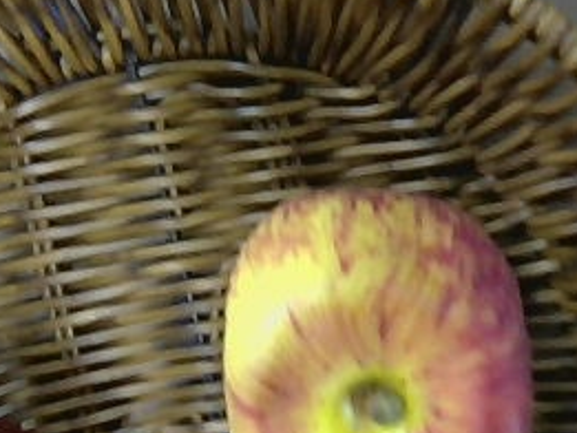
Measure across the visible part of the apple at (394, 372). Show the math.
True size ≈ 6.5 cm
Opposite edges: (224, 372), (531, 372)
Size in the image = 531 - 224 = 307 px
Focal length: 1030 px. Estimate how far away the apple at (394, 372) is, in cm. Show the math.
Distance from the camera = focal length × true size / size in the image = 1030 × 6.5 / 307 = 21.8 cm
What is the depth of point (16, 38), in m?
0.238
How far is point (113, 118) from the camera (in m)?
0.251
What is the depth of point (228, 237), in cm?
26.0
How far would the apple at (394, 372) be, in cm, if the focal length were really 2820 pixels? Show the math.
Distance from the camera = focal length × true size / size in the image = 2820 × 6.5 / 307 = 59.7 cm
